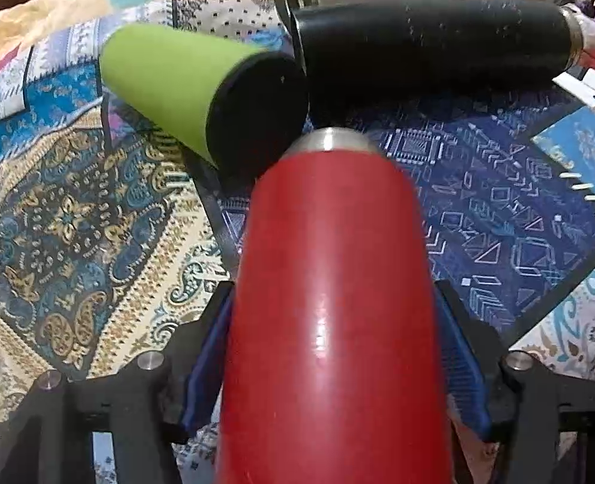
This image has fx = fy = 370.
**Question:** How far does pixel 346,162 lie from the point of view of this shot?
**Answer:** 10.3 centimetres

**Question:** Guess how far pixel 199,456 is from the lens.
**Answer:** 10.9 centimetres

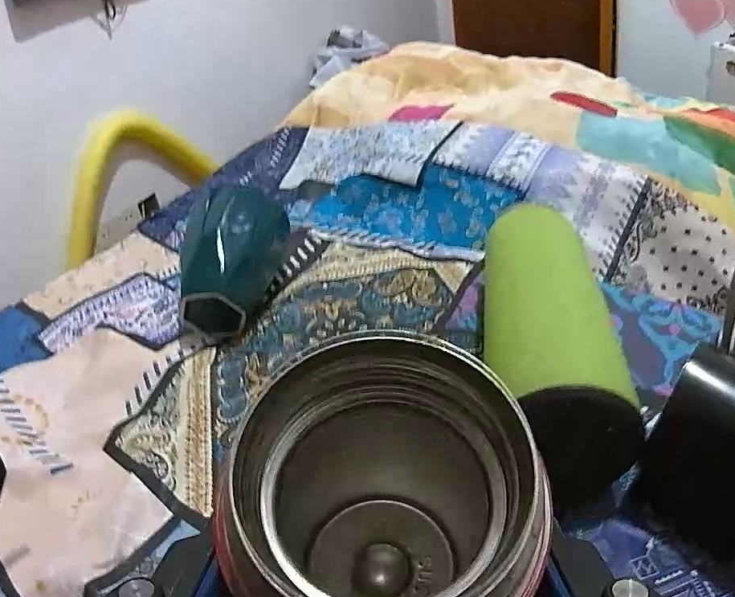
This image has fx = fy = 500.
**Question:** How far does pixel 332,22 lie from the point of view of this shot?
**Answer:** 178.6 centimetres

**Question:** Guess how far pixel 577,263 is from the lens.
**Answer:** 22.9 centimetres

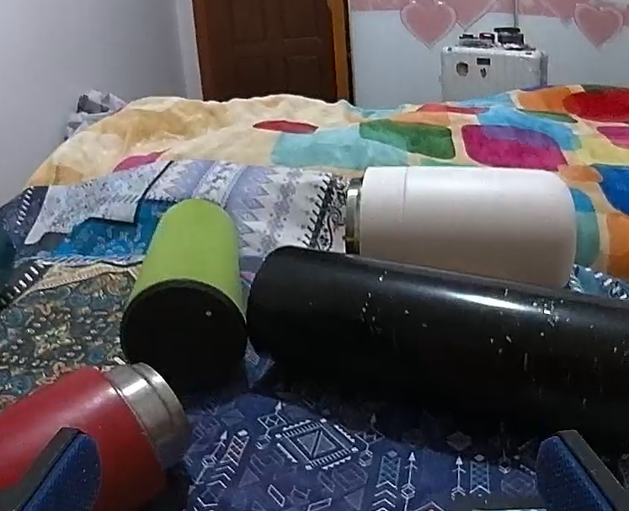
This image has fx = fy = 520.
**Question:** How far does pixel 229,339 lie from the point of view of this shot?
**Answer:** 25.3 centimetres

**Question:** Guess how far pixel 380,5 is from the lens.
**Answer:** 196.8 centimetres

